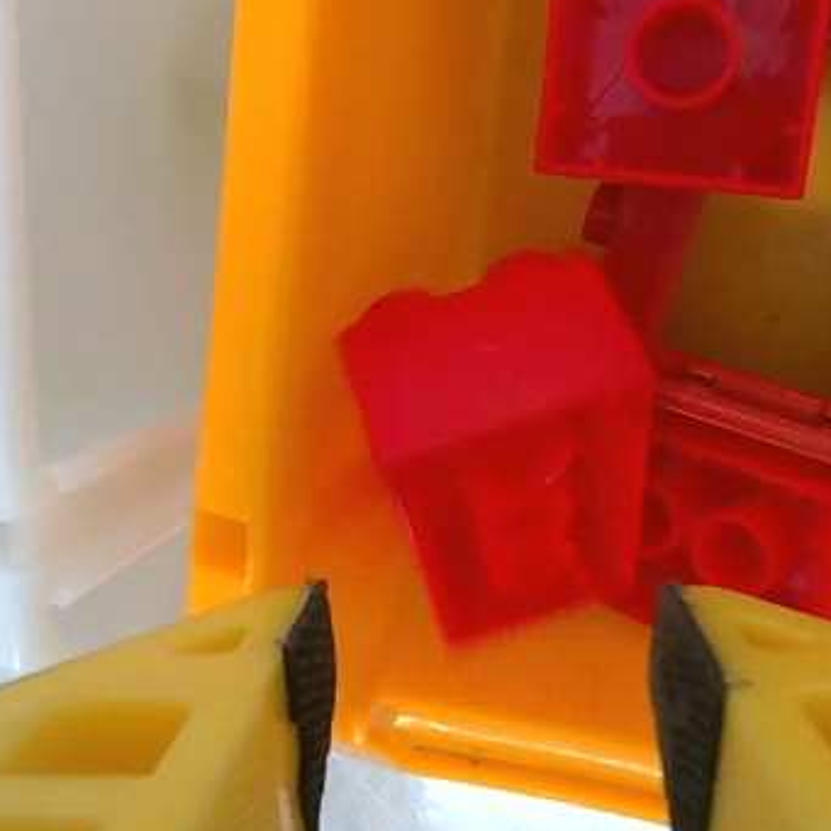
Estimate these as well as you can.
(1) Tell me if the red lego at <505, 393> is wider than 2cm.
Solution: Yes
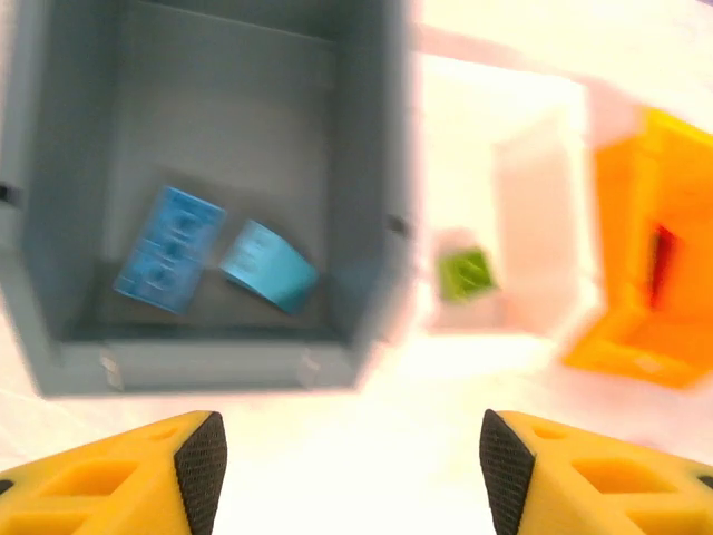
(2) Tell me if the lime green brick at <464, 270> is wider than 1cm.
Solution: Yes
